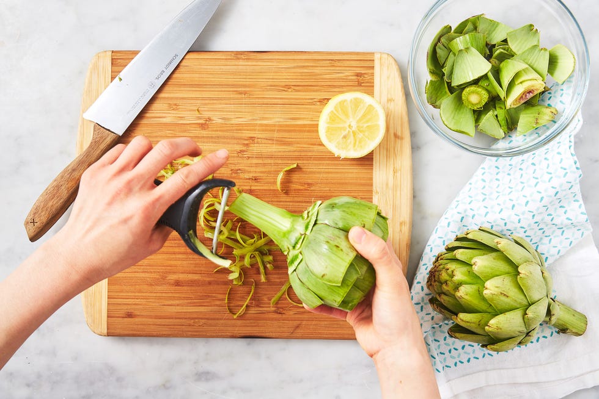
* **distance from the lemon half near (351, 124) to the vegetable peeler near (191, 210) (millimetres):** 199
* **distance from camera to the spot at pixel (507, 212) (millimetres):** 727
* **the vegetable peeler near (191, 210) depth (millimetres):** 624
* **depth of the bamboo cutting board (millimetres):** 741
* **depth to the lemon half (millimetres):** 711
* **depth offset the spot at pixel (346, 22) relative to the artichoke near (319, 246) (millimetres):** 143
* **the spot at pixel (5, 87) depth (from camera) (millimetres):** 782
